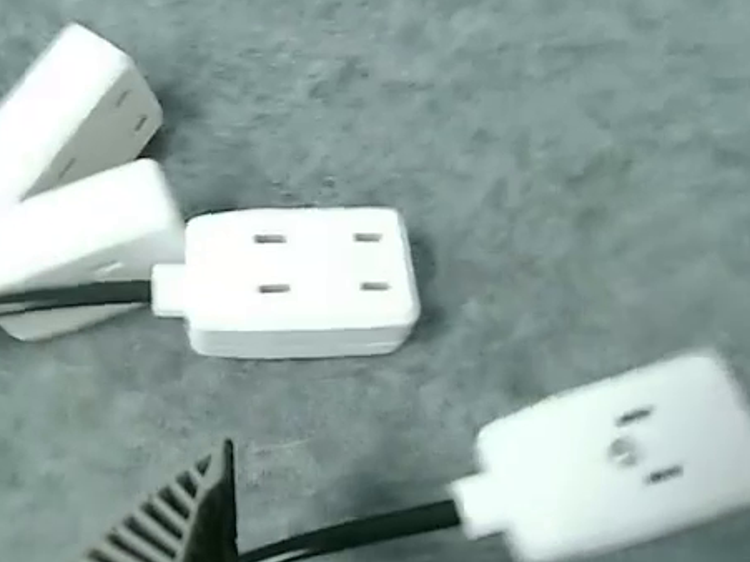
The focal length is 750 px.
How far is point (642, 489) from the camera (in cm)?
14.1
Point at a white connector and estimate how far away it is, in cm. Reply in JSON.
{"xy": [82, 113], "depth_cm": 18.4}
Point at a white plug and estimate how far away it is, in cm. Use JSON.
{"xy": [271, 281], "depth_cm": 16.5}
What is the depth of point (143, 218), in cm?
17.4
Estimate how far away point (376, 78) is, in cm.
21.6
